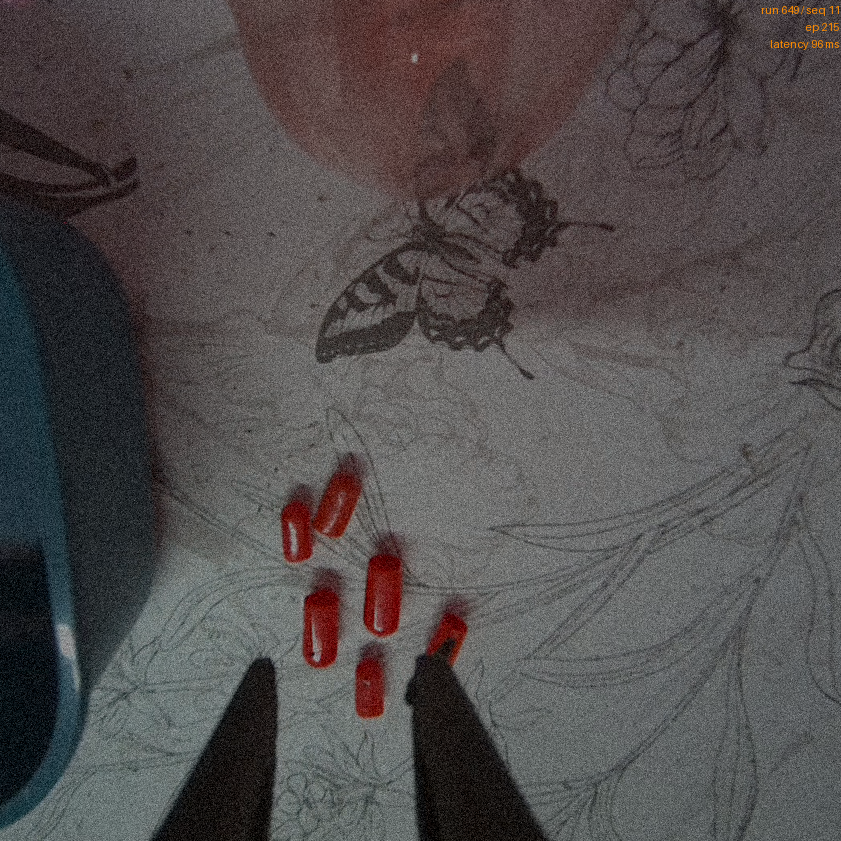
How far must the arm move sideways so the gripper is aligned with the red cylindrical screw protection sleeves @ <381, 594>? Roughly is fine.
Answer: 1 centimeter right
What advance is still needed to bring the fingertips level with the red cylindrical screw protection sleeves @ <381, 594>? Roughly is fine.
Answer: 6 centimeters
